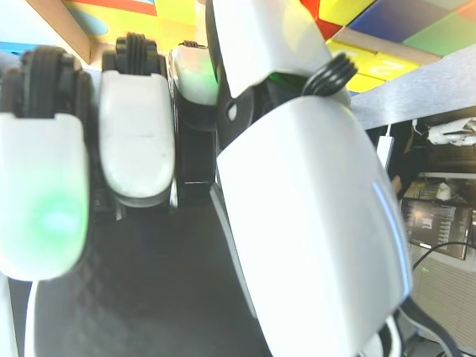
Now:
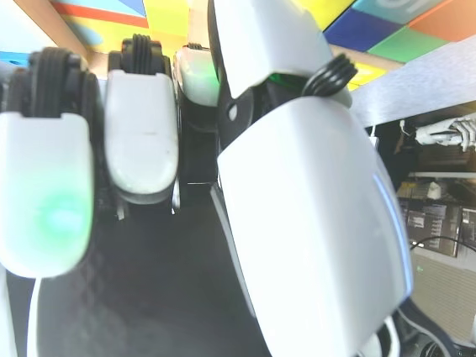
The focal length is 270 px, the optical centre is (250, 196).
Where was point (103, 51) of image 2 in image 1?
[108, 42]
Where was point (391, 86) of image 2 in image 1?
[414, 83]
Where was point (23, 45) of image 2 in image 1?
[26, 36]
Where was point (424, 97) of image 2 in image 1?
[447, 96]
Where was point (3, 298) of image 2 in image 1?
[5, 297]
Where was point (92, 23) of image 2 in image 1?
[97, 11]
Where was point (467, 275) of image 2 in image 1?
[474, 278]
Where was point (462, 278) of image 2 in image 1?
[471, 281]
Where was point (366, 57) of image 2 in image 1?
[400, 49]
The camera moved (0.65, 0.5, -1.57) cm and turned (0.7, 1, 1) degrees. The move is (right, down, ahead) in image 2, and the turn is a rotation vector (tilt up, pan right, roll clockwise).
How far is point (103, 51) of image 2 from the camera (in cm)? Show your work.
In image 1: (108, 42)
Lens distortion: too large to triangulate
Depth: about 23.9 cm
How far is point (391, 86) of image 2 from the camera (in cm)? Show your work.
In image 1: (414, 83)
Lens distortion: too large to triangulate
Depth: about 27.7 cm
